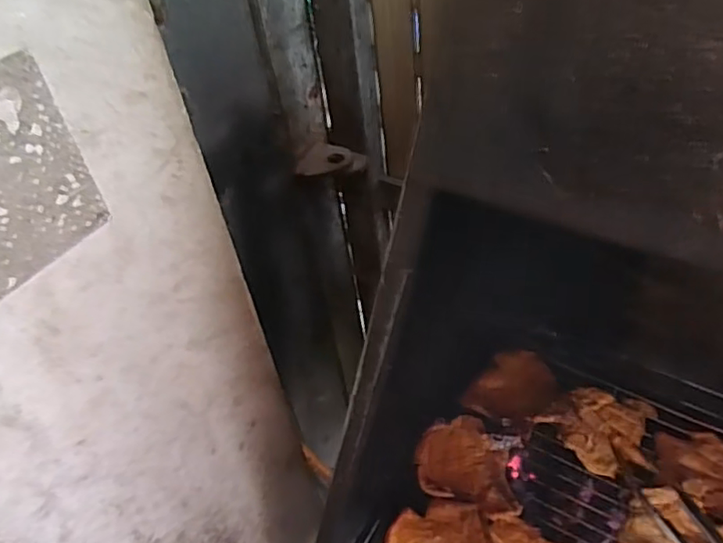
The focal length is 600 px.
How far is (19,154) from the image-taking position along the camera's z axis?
0.950 feet

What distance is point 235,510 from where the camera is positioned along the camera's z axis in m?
0.593

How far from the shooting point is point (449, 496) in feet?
2.164

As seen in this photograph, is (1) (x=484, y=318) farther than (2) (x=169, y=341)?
Yes

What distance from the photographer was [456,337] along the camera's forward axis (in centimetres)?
74.2

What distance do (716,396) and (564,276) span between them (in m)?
0.234

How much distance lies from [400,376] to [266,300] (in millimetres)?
216

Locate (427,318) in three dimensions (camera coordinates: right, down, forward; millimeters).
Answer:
(79, 57, 709)

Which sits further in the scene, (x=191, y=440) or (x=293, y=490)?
(x=293, y=490)

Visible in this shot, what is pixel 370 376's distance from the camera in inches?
14.15

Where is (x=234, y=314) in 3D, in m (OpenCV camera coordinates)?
(-0.099, 0.034, 0.477)

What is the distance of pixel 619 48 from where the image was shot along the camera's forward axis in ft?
0.586

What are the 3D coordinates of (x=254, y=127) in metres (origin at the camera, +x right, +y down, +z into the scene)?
(-0.115, -0.155, 0.652)

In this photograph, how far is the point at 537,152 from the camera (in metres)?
0.214

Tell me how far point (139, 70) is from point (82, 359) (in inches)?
6.75

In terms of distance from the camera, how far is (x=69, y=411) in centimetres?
36.8

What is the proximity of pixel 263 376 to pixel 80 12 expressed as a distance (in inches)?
13.68

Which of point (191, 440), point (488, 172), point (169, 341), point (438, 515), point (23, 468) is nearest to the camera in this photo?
point (488, 172)

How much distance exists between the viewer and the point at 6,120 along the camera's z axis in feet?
0.915

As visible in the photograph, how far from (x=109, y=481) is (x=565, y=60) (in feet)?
1.292

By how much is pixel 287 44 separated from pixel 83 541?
494mm

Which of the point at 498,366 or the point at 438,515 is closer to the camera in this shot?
the point at 438,515

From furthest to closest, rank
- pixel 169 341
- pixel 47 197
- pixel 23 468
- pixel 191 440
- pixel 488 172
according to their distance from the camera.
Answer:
pixel 191 440, pixel 169 341, pixel 23 468, pixel 47 197, pixel 488 172
